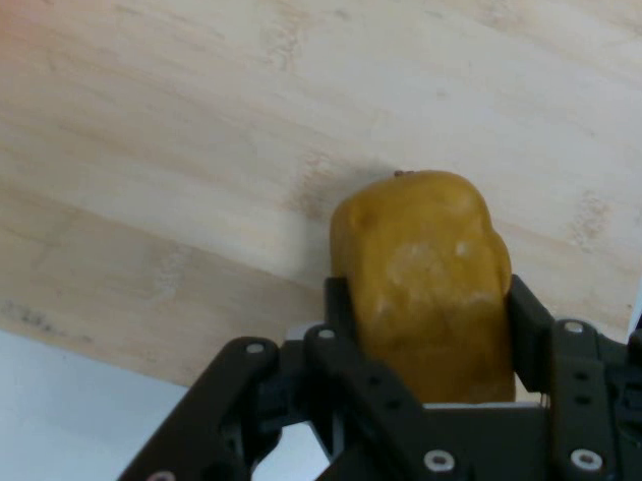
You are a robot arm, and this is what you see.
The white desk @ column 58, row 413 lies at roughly 20.2 centimeters from the camera.
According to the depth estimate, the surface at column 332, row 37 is 23.2 centimeters from the camera.
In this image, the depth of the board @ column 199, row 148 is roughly 21.8 centimeters.
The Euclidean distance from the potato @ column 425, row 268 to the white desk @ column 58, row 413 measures 12.7 centimeters.
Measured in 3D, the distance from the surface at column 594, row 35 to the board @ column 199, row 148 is 16.8 centimeters.
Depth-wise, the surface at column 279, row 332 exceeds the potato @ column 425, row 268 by 4.5 centimeters.
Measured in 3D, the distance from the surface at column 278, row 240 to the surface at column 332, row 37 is 8.0 centimeters.
